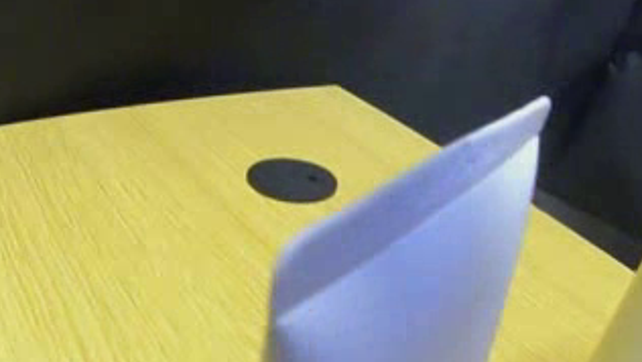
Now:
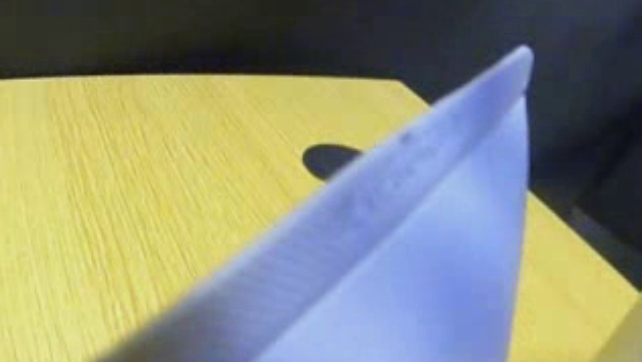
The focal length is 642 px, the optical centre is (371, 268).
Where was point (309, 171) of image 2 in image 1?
[257, 192]
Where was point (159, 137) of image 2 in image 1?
[91, 175]
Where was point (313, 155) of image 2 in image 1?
[258, 173]
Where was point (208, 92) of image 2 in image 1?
[137, 123]
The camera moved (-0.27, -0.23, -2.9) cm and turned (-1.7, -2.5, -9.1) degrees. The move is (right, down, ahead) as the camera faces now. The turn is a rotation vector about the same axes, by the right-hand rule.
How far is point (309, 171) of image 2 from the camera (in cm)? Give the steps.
In image 1: (257, 192)
Lens distortion: too large to triangulate
Depth: about 40.2 cm
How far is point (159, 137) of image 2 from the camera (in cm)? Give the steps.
In image 1: (91, 175)
Lens distortion: too large to triangulate
Depth: about 38.0 cm
